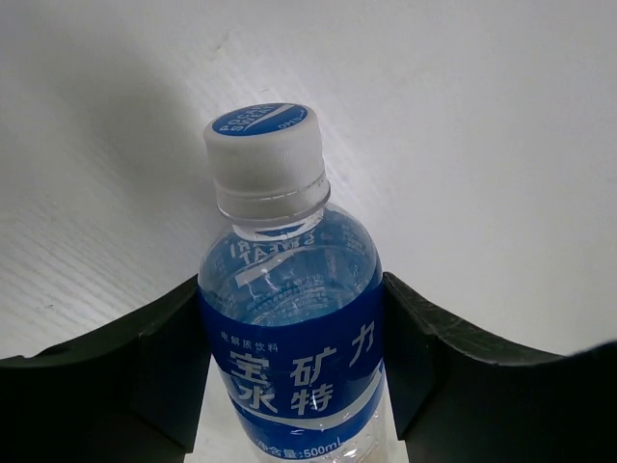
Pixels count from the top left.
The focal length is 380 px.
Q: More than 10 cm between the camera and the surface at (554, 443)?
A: Nope.
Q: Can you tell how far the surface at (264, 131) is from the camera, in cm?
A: Around 8.9 cm.
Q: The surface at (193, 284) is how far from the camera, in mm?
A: The camera is 128 mm from the surface at (193, 284).
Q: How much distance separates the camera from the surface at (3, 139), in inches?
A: Looks like 5.4 in.
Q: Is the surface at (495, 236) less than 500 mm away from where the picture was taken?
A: Yep.
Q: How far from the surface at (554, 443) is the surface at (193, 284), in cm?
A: Around 10.9 cm.
